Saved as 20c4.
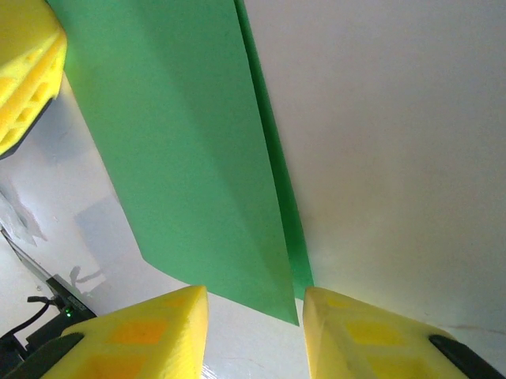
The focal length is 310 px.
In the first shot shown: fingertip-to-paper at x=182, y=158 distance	5.2 cm
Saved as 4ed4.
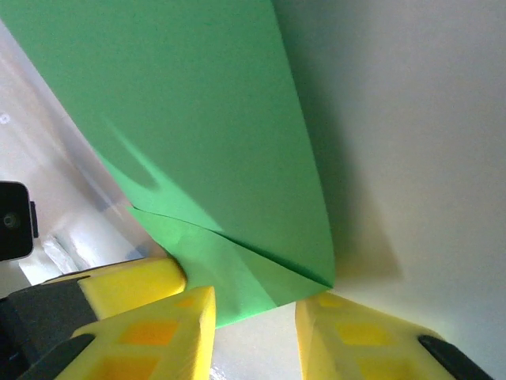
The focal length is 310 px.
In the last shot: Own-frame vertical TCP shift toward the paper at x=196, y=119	up
